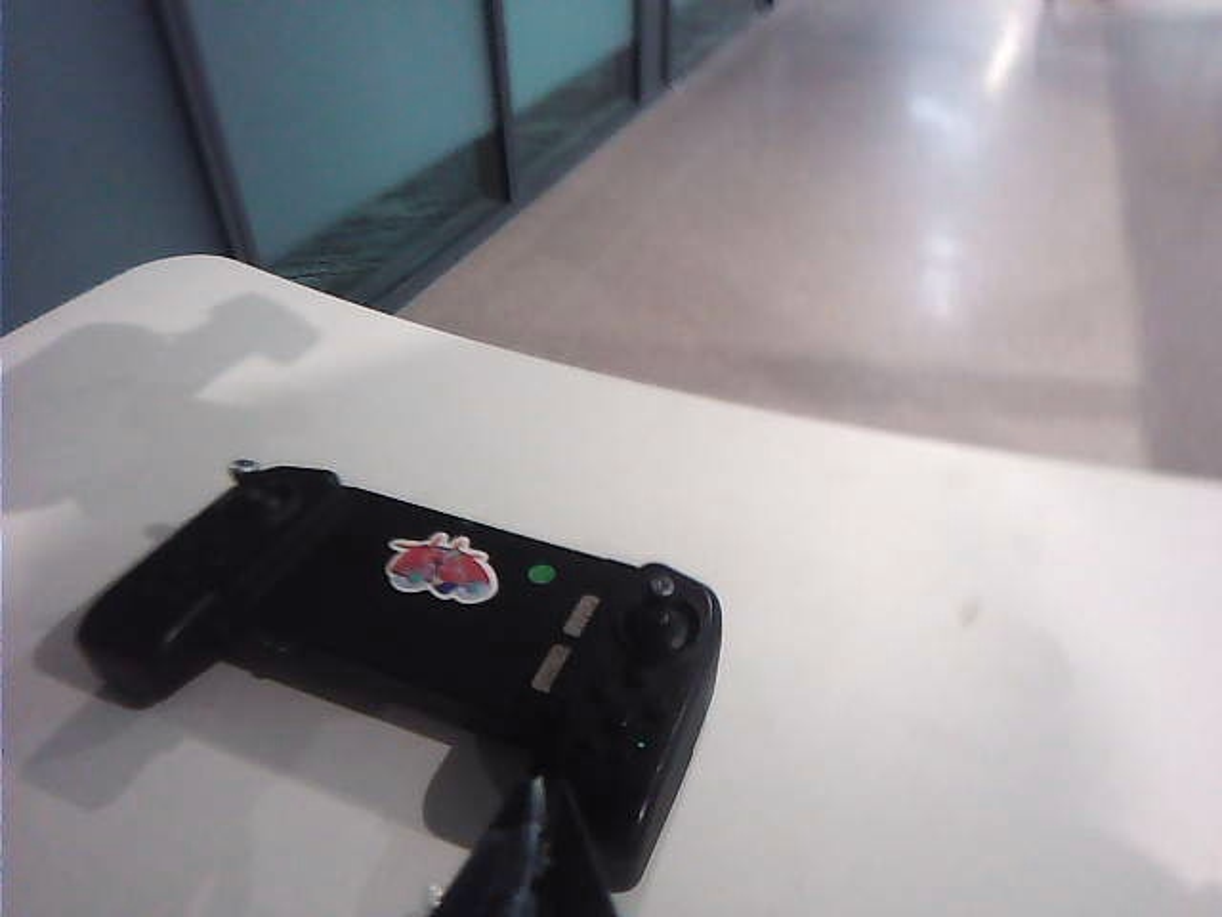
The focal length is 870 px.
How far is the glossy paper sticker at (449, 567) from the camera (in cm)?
34.0
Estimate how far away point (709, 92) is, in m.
3.17
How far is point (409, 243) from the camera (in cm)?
199.2
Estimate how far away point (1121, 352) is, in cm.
176.7
